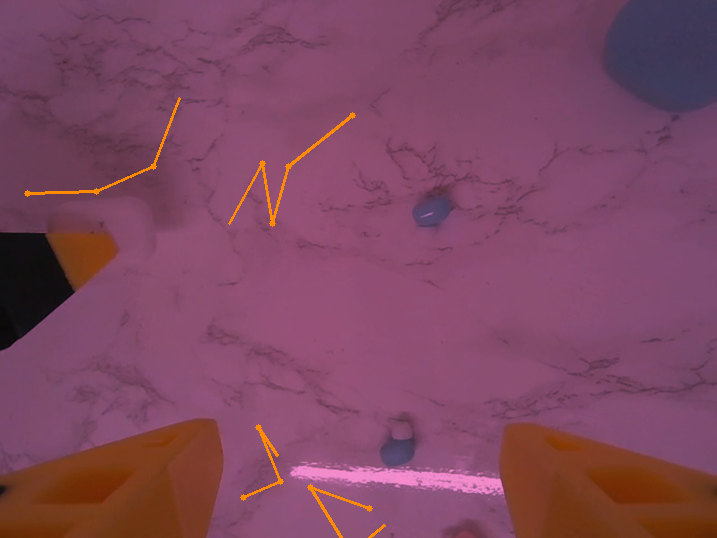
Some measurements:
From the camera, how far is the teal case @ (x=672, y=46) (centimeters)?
~19 cm
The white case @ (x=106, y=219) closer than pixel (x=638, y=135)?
No
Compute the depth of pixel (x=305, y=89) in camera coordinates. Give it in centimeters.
~28 cm
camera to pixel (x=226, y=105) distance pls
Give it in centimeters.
~31 cm
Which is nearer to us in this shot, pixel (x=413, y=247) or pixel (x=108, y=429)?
Pixel (x=413, y=247)
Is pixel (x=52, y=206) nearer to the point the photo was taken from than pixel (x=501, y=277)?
No
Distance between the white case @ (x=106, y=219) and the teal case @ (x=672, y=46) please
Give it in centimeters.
~31 cm
